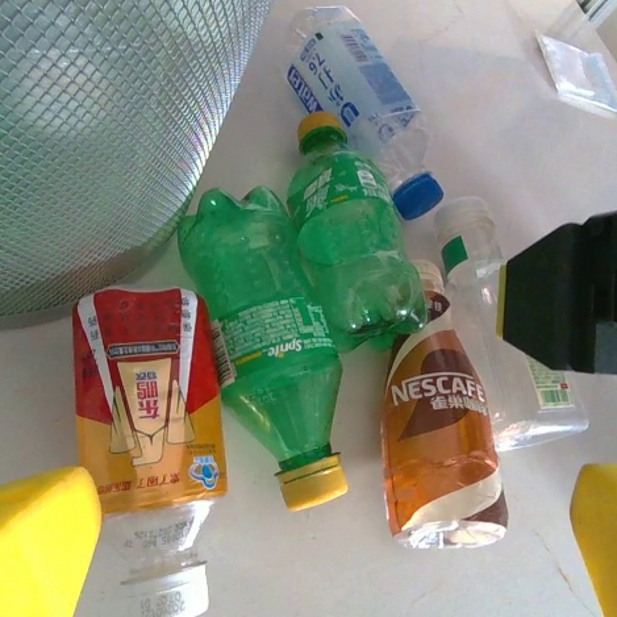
<question>If someone pokes the left side of the blue-labelled bottle near column 351, row 78 from the camera's perspective, does it slide closer or farther with respect to the brown Nescafe bottle near column 445, row 446?</question>
<answer>Closer</answer>
<question>From the camera's view, does putting your hand on the right side of the blue-labelled bottle near column 351, row 78 and pushing move the blue-labelled bottle near column 351, row 78 toward the red-and-orange-labelled bottle near column 148, row 440?</question>
<answer>Yes</answer>
<question>Is it wrong to say that the red-and-orange-labelled bottle near column 148, row 440 sits left of the brown Nescafe bottle near column 445, row 446 from the camera's point of view?</question>
<answer>No</answer>
